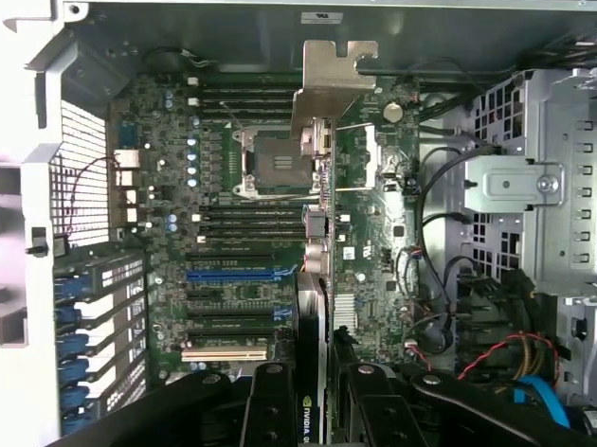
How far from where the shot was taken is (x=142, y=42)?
30.4 cm

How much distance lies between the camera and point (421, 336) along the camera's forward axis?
396mm

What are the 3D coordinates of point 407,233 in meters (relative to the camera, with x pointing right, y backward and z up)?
(0.114, -0.393, -0.011)

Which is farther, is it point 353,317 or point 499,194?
point 353,317

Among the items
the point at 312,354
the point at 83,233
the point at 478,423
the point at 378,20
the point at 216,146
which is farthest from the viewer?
the point at 216,146

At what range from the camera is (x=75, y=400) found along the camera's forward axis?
0.265 meters

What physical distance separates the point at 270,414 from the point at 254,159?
1.052 ft

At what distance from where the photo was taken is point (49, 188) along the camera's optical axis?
232mm

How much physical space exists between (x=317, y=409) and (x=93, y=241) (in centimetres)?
26.3

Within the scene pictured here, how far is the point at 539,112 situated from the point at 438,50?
100 millimetres

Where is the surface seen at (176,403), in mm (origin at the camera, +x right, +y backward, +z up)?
(-29, -87, -43)

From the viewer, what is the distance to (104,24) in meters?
0.262

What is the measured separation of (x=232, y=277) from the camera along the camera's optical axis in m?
0.385

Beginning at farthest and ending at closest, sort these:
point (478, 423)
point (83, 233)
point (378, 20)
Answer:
1. point (83, 233)
2. point (378, 20)
3. point (478, 423)

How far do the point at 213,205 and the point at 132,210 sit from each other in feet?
0.259

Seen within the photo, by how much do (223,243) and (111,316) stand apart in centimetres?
12.4

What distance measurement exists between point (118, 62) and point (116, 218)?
0.457 ft

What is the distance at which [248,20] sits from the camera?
264 millimetres

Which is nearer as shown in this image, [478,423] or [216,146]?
[478,423]

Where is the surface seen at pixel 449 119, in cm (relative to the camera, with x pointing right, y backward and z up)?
(16.5, -40.7, 11.3)

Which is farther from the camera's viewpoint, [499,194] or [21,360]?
[21,360]

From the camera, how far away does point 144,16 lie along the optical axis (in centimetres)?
25.3

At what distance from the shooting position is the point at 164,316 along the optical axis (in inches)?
15.22
